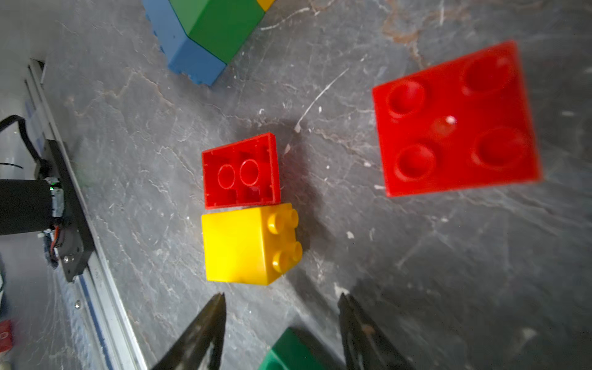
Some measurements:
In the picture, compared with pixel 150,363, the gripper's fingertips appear higher.
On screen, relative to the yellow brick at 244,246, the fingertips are lower.
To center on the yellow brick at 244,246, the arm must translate left.
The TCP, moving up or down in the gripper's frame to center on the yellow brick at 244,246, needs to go 0.02 m up.
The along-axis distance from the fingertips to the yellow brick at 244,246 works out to 0.01 m.
